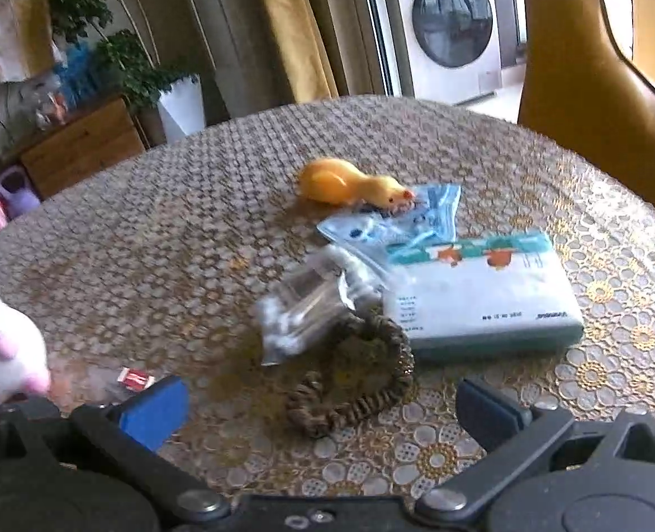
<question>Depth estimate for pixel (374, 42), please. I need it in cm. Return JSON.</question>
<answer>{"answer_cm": 139.4}</answer>
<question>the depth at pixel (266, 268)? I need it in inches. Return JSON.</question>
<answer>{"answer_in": 12.7}</answer>
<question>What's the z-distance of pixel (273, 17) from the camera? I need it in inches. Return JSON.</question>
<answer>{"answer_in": 51.7}</answer>
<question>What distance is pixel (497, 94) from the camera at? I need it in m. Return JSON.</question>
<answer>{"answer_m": 1.850}</answer>
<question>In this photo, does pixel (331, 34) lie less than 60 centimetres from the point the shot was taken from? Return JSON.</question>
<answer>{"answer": false}</answer>
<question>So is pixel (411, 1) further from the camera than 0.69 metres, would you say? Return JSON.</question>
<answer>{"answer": true}</answer>
